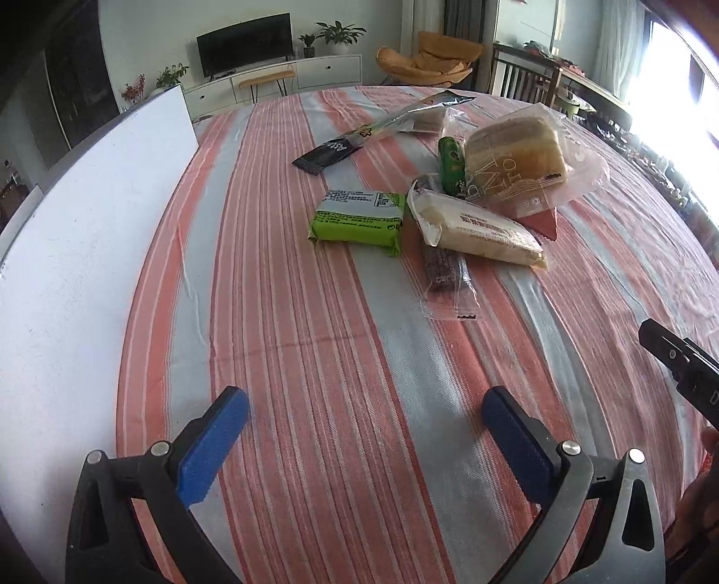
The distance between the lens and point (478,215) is 13 centimeters.
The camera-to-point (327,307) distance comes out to 14 centimeters.
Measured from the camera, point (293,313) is 13 centimeters away.
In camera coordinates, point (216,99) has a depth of 169 centimeters.
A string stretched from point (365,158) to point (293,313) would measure 16 centimeters.
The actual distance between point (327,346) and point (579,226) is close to 23 centimeters.
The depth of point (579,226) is 18 centimeters.
